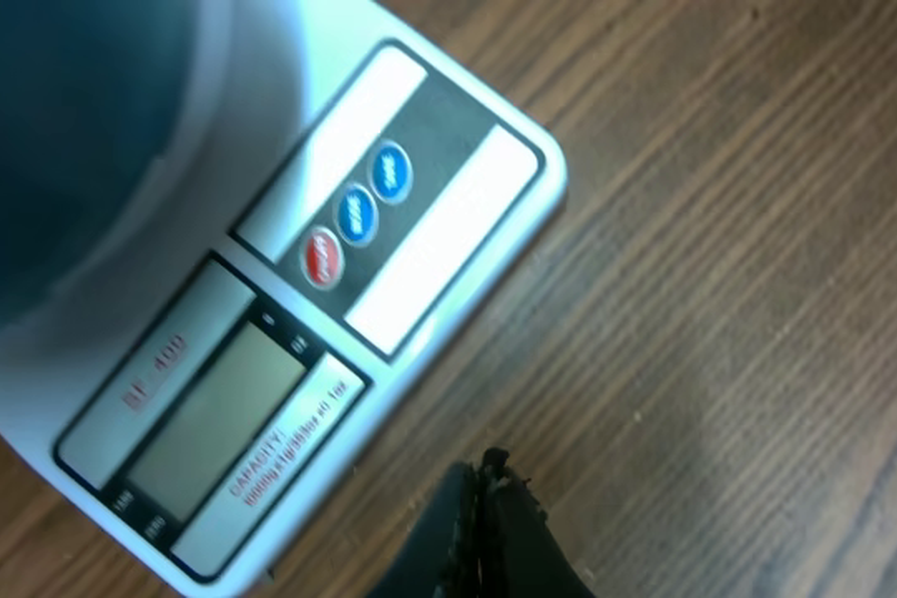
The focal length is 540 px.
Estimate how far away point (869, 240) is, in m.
0.14
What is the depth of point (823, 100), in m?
0.15
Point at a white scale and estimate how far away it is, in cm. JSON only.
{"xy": [190, 391], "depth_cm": 13.8}
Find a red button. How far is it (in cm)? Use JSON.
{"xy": [323, 251], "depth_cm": 14.0}
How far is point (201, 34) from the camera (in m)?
0.13
